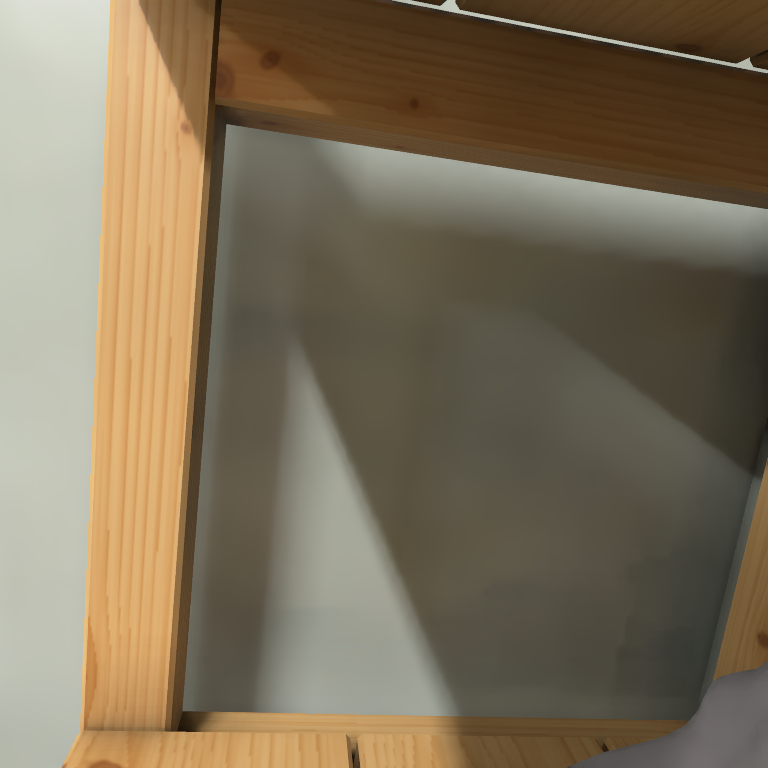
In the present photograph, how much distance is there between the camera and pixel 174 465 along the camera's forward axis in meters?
0.228

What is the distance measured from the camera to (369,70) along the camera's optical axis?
0.211 metres

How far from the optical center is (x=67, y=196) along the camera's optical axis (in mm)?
283

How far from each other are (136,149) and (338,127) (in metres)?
0.069

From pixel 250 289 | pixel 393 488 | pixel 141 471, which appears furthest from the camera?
pixel 393 488

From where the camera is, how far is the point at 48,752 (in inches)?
13.20

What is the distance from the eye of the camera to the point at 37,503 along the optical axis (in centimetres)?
30.9

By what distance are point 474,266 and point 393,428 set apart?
0.094m

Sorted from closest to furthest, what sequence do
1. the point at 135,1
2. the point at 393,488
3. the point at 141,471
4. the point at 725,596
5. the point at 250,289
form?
the point at 135,1, the point at 141,471, the point at 250,289, the point at 393,488, the point at 725,596

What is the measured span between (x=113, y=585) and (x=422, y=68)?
22.0 centimetres

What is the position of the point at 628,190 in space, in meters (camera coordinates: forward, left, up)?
(0.316, -0.126, 0.099)

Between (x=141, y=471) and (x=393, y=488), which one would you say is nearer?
(x=141, y=471)

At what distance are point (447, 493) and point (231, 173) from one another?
197mm

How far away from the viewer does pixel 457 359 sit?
0.322 m

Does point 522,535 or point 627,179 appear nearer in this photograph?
point 627,179

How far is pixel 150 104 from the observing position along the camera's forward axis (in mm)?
204

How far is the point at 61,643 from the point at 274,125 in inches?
11.13

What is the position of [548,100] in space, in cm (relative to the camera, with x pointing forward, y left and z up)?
(22.0, -5.9, 10.1)

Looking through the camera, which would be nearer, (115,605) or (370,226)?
(115,605)

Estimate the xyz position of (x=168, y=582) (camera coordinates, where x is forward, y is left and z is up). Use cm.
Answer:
(23.7, 8.3, -7.6)

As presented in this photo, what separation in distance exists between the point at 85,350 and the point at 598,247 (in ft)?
0.861

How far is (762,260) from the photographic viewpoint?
33.3 centimetres

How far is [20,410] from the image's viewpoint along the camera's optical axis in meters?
0.299
